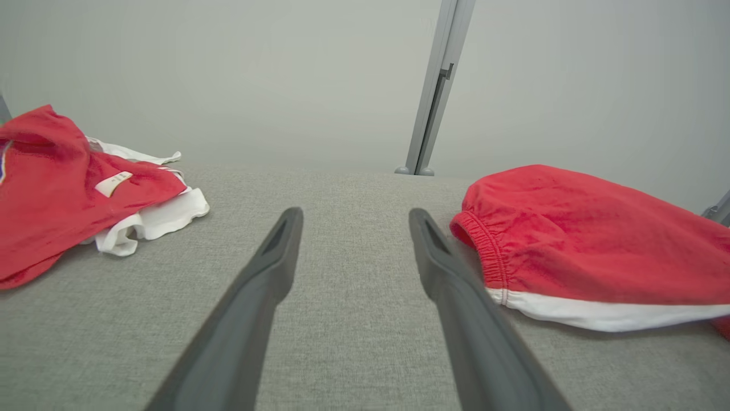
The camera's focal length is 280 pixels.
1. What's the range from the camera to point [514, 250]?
The camera is separated from point [514, 250] by 21.7 centimeters.
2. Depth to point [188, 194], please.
Point [188, 194] has a depth from the camera of 29.7 centimeters.
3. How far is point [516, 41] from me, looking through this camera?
The z-distance from the camera to point [516, 41] is 59.3 centimeters.
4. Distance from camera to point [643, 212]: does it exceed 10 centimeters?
yes
